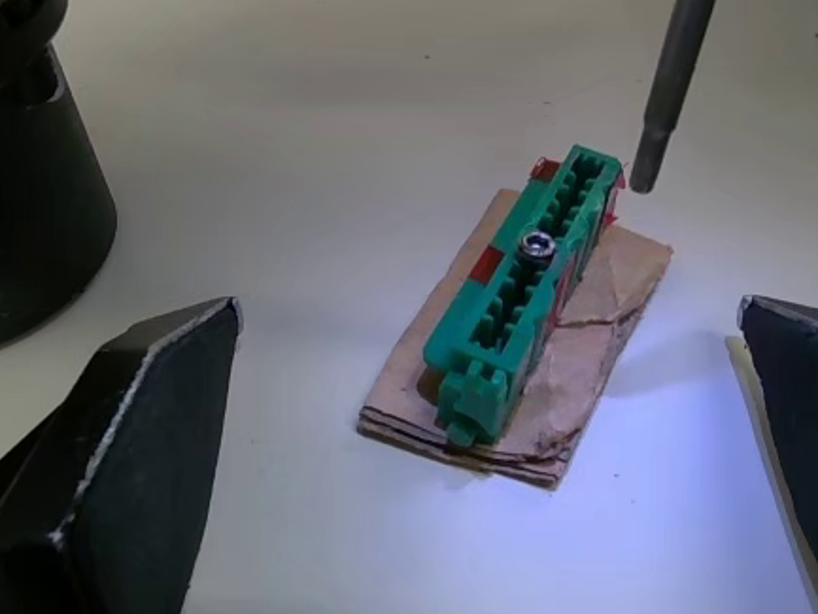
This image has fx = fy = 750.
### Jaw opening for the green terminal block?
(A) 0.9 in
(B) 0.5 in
B

